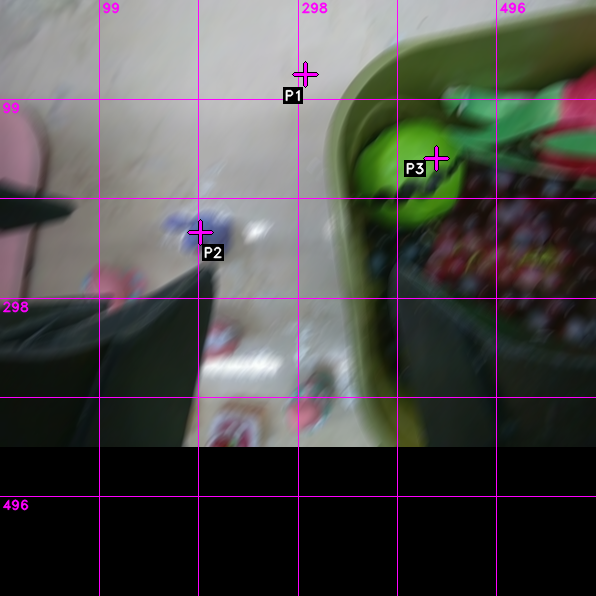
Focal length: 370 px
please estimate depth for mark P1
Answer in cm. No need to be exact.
42
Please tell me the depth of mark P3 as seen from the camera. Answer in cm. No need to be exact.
25
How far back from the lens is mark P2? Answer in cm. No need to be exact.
34
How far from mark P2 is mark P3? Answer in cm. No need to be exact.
21
